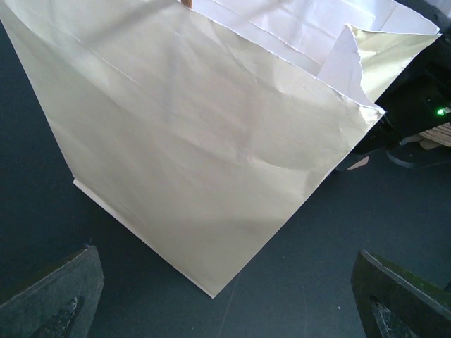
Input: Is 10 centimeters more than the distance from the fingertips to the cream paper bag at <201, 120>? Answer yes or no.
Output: Yes
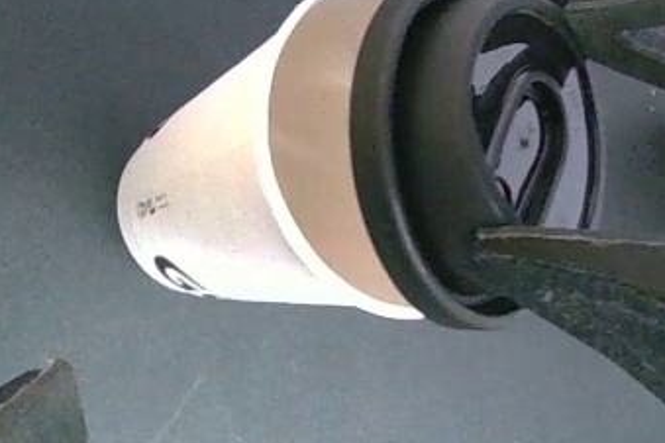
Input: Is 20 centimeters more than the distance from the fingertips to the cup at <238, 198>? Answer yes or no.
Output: Yes
